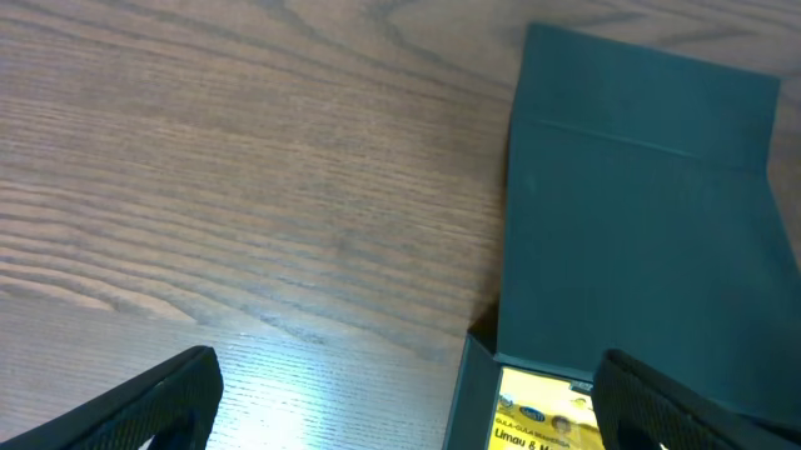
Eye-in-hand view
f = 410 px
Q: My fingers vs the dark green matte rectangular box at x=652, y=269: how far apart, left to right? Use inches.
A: 6.2 in right
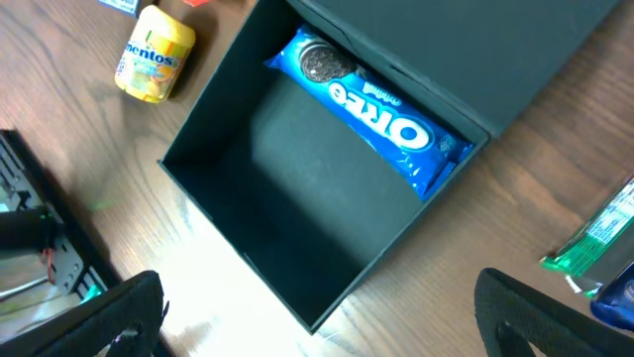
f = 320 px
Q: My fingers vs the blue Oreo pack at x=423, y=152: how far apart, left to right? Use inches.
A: 3.2 in right
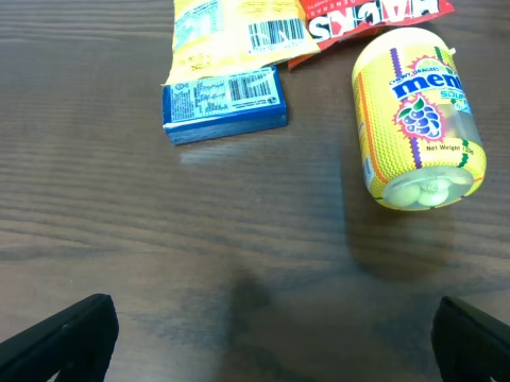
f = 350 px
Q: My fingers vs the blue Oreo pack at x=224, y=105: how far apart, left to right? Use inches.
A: 1.1 in left
